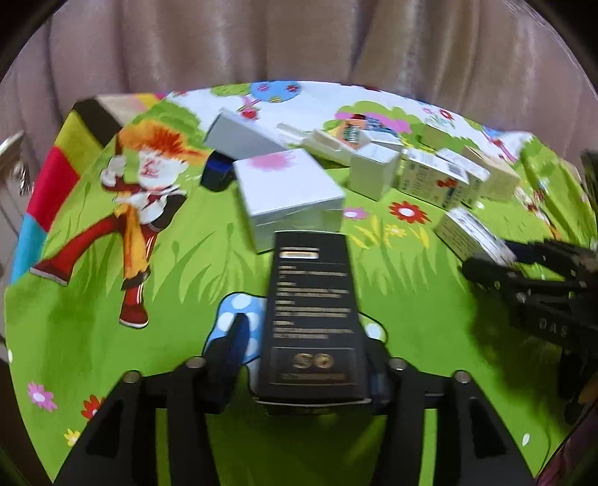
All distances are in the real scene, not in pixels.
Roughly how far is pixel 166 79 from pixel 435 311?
0.540 m

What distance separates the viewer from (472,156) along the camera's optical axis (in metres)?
0.211

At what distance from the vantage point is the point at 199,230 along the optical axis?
0.178 m

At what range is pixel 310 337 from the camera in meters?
0.085

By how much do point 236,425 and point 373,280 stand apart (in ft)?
0.392

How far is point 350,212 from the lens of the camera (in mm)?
193

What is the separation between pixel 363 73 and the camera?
34.9 cm

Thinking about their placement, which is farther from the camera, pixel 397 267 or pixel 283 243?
pixel 397 267

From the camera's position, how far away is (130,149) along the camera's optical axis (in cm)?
19.2

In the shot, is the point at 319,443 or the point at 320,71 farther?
the point at 320,71

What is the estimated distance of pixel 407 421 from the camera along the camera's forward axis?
0.047 meters

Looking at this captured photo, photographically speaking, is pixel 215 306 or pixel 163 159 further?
pixel 163 159

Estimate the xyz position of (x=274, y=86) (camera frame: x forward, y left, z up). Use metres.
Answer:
(0.361, 0.041, 0.337)

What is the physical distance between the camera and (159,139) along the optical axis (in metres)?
0.229

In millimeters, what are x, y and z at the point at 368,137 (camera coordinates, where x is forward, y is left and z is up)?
(223, -82, 134)

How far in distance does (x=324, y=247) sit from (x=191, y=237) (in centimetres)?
11.4

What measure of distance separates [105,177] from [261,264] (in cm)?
19.3

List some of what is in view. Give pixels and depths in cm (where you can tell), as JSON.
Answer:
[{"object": "green cartoon cloth", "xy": [93, 355]}, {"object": "long black box", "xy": [310, 299], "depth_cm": 9.7}]
